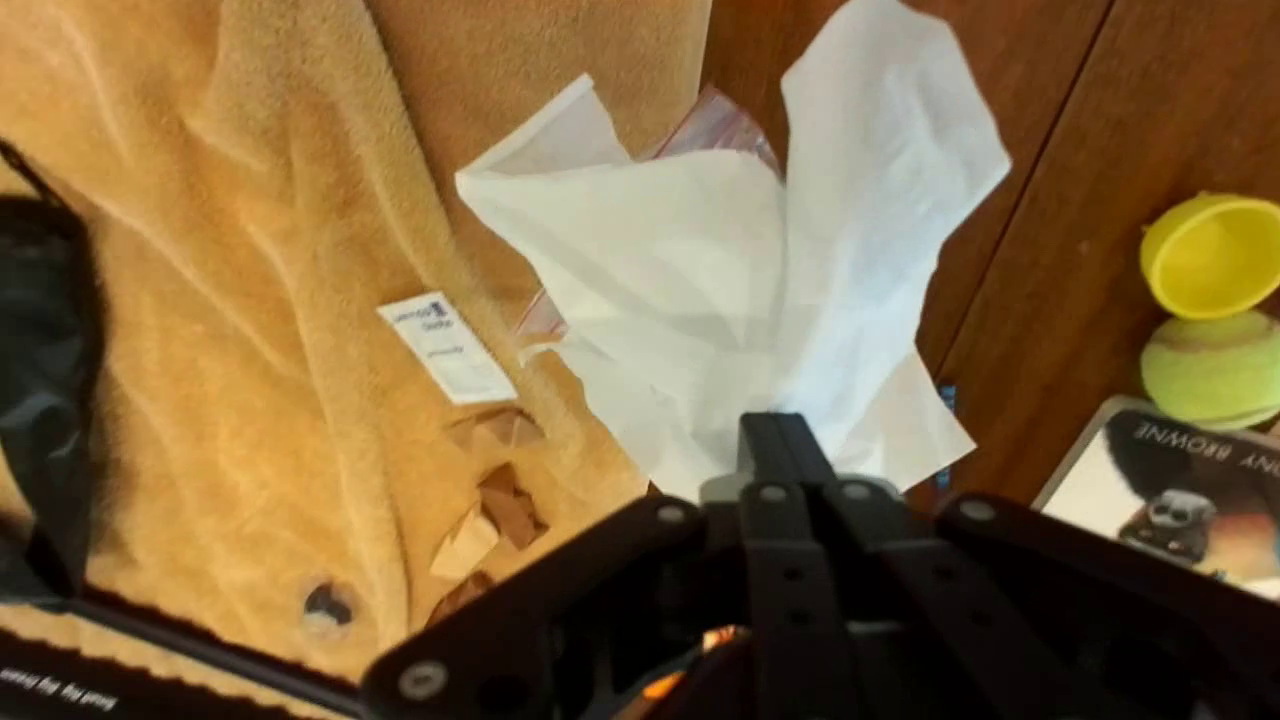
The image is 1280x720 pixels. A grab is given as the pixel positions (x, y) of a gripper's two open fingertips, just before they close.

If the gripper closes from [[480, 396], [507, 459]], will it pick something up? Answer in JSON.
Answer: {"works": true}

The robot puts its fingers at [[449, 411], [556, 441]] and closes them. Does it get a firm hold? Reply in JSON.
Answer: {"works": false, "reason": "slips"}

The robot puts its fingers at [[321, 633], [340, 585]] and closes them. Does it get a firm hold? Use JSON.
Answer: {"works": true}

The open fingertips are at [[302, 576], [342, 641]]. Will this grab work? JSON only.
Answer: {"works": true}

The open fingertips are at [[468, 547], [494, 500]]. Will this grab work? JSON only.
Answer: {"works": false, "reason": "too_narrow"}

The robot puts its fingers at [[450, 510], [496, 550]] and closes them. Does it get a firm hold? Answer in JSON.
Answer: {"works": true}

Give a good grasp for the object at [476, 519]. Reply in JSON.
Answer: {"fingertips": [[457, 498], [503, 549]]}

